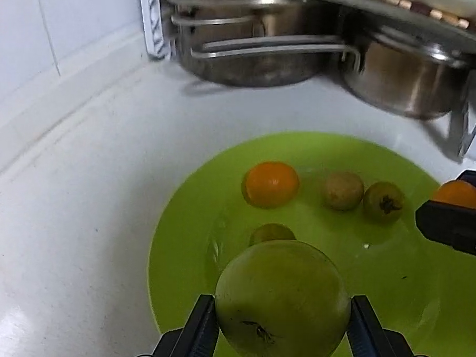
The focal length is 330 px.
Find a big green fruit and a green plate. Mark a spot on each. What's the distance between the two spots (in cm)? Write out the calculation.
Big green fruit: pixel (283, 307), depth ≈ 9.3 cm
Green plate: pixel (444, 299), depth ≈ 18.5 cm
Offset in the image plane ≈ 10.6 cm
Depth offset = 18.5 - 9.3 = 9.2 cm
Straight-line distance = sqrt(offset in the image plane^2 + depth offset^2) = sqrt(10.6^2 + 9.2^2) = 14.0 cm
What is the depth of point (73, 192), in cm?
23.3
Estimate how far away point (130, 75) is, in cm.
35.4
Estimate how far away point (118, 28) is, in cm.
31.3
